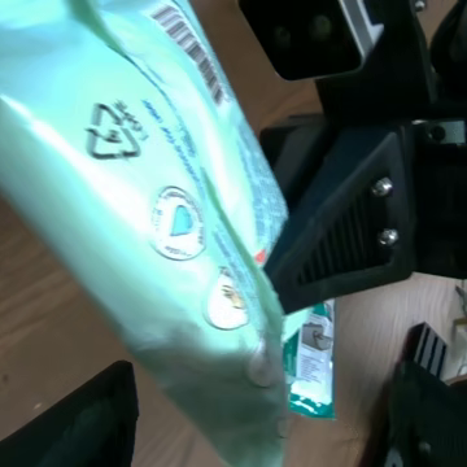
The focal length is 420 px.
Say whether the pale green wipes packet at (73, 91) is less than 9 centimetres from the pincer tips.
yes
